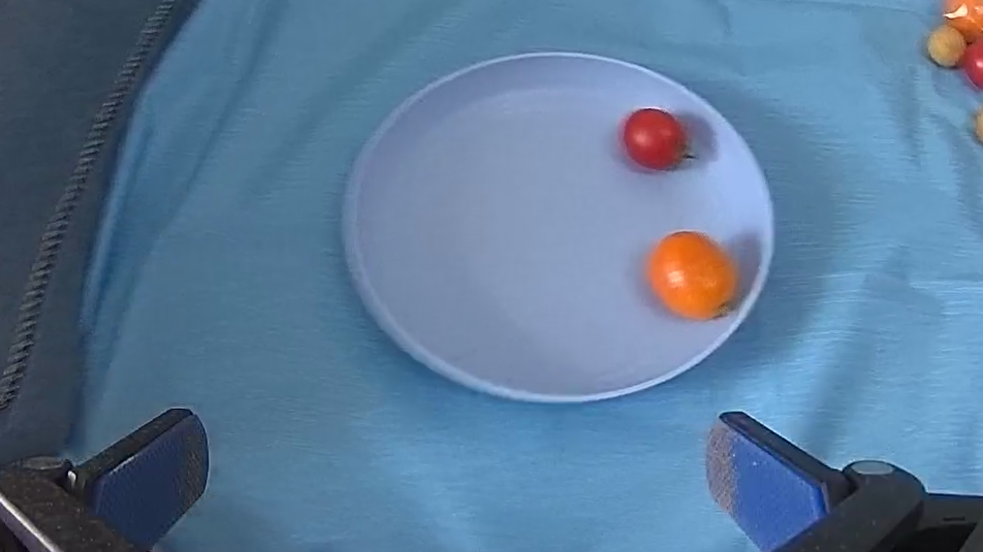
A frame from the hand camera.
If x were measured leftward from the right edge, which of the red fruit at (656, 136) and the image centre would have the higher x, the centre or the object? The centre.
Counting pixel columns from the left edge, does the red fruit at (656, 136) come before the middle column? No.
